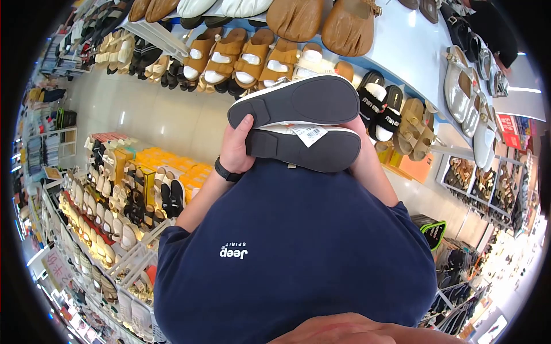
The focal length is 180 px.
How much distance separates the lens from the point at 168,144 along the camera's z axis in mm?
1669

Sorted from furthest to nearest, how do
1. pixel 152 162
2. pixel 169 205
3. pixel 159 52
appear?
pixel 152 162 → pixel 169 205 → pixel 159 52

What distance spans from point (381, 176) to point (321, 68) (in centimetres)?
40.9

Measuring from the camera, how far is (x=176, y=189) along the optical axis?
101.3 cm

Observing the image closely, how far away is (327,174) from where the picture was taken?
33.6 cm

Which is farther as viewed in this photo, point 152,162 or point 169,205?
point 152,162

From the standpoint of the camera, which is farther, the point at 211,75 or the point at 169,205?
the point at 169,205

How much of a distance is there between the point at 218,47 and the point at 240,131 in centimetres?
42.0

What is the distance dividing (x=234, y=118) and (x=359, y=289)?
30.9cm

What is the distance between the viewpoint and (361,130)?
309mm

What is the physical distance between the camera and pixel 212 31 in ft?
1.54

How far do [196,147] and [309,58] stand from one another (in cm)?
156.9

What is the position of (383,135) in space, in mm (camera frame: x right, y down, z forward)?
(372, -151, 559)

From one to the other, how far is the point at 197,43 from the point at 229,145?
0.49m

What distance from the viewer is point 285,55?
1.511 ft

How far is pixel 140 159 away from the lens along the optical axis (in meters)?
1.26

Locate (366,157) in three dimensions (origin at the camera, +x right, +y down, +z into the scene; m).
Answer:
(0.175, -0.040, 0.338)

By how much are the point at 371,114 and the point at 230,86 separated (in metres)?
0.72

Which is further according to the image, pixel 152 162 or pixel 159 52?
pixel 152 162

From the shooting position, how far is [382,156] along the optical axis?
1115mm

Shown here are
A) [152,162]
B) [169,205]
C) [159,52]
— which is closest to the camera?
[159,52]

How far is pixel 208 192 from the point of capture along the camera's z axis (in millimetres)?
346

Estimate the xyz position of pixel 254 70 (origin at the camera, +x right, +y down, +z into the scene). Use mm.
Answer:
(-91, -349, 501)
